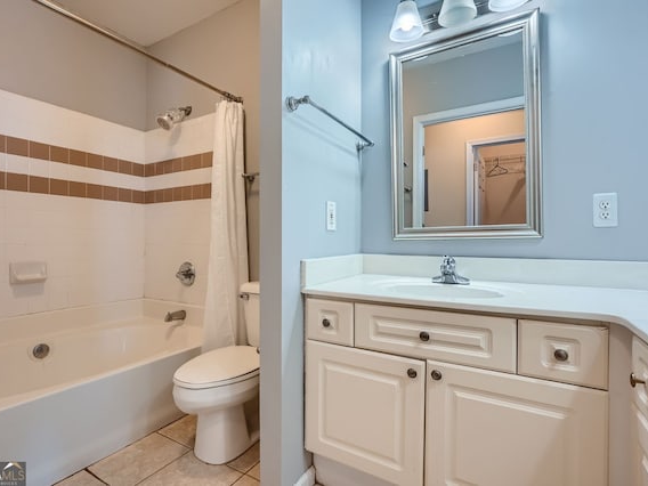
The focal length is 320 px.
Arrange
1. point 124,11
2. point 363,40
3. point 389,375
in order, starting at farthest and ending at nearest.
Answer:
point 124,11, point 363,40, point 389,375

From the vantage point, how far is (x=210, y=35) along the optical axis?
2144 mm

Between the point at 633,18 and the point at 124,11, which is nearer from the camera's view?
the point at 633,18

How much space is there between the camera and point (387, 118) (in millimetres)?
1655

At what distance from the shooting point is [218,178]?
180cm

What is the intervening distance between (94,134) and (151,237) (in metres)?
0.79

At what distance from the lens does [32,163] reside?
1836mm

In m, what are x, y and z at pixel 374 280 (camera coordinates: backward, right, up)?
(-1.46, 0.23, -0.17)

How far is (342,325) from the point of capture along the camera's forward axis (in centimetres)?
117

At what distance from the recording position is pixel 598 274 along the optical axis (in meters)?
1.22

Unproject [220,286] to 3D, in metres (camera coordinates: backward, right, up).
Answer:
(-1.79, -0.59, -0.25)

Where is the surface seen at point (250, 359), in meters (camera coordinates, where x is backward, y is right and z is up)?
(-1.56, -0.36, -0.58)

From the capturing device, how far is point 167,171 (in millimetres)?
2326

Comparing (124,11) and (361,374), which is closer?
(361,374)

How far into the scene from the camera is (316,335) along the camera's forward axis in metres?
1.22

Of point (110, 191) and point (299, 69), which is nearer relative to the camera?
point (299, 69)

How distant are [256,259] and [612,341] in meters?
1.63

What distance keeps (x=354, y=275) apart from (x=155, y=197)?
5.60 ft

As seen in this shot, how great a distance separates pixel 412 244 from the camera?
5.26 ft

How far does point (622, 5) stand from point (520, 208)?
0.81 meters

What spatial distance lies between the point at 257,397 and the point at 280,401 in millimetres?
561

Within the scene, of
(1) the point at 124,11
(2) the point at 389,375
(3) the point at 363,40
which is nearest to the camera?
(2) the point at 389,375

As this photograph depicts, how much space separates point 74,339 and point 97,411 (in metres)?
0.70
